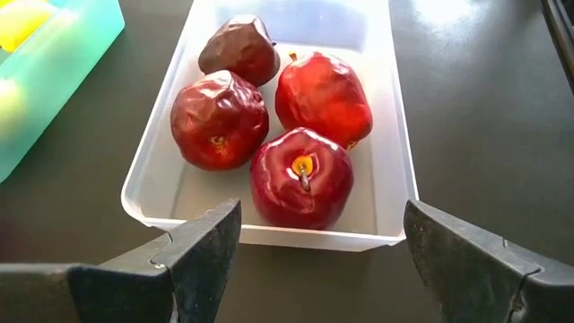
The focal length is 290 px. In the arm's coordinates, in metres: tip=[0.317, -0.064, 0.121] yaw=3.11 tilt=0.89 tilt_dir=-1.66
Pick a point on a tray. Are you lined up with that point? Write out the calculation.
Tray: at (170, 191)
Where the gripper would land if lowered vertically: (292, 276)
Offset right in the picture ≈ -0.101 m
Offset up in the picture ≈ 0.066 m
Picture right, in the arm's axes = (cos(yaw), sin(yaw)) = (cos(3.11), sin(3.11)) = (-1.000, 0.032)
Picture up, in the arm's axes = (-sin(yaw), cos(yaw)) = (-0.032, -1.000)
Move = offset right × picture right + offset up × picture up = -0.101 × (-1.000, 0.032) + 0.066 × (-0.032, -1.000) = (0.099, -0.069) m
New position = tip + move = (0.317, -0.064) + (0.099, -0.069) = (0.416, -0.133) m
Length of the move = √(0.099² + (-0.069)²) = 0.121 m
Lined up (within 0.02 m)? 0.121 ≥ 0.02, so no
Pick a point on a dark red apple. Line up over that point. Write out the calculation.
Dark red apple: at (301, 169)
Where the gripper would land if lowered vertically: (292, 276)
Offset right in the picture ≈ 0.000 m
Offset up in the picture ≈ 0.050 m
Picture right, in the arm's axes = (cos(yaw), sin(yaw)) = (cos(3.11), sin(3.11)) = (-1.000, 0.032)
Picture up, in the arm's axes = (-sin(yaw), cos(yaw)) = (-0.032, -1.000)
Move = offset right × picture right + offset up × picture up = 0.000 × (-1.000, 0.032) + 0.050 × (-0.032, -1.000) = (-0.002, -0.050) m
New position = tip + move = (0.317, -0.064) + (-0.002, -0.050) = (0.315, -0.114) m
Length of the move = √((-0.002)² + (-0.050)²) = 0.050 m
Already lined up (within 0.02 m)? 0.050 ≥ 0.02, so no
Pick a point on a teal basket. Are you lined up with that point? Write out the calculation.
Teal basket: at (45, 71)
Where the gripper would land if lowered vertically: (292, 276)
Offset right in the picture ≈ -0.220 m
Offset up in the picture ≈ 0.163 m
Picture right, in the arm's axes = (cos(yaw), sin(yaw)) = (cos(3.11), sin(3.11)) = (-1.000, 0.032)
Picture up, in the arm's axes = (-sin(yaw), cos(yaw)) = (-0.032, -1.000)
Move = offset right × picture right + offset up × picture up = -0.220 × (-1.000, 0.032) + 0.163 × (-0.032, -1.000) = (0.215, -0.170) m
New position = tip + move = (0.317, -0.064) + (0.215, -0.170) = (0.532, -0.234) m
Length of the move = √(0.215² + (-0.170)²) = 0.274 m
Lined up (within 0.02 m)? 0.274 ≥ 0.02, so no
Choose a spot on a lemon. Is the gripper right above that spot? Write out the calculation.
Lemon: at (21, 18)
Where the gripper would land if lowered vertically: (292, 276)
Offset right in the picture ≈ -0.261 m
Offset up in the picture ≈ 0.223 m
Picture right, in the arm's axes = (cos(yaw), sin(yaw)) = (cos(3.11), sin(3.11)) = (-1.000, 0.032)
Picture up, in the arm's axes = (-sin(yaw), cos(yaw)) = (-0.032, -1.000)
Move = offset right × picture right + offset up × picture up = -0.261 × (-1.000, 0.032) + 0.223 × (-0.032, -1.000) = (0.254, -0.231) m
New position = tip + move = (0.317, -0.064) + (0.254, -0.231) = (0.571, -0.295) m
Length of the move = √(0.254² + (-0.231)²) = 0.343 m
Lined up (within 0.02 m)? 0.343 ≥ 0.02, so no
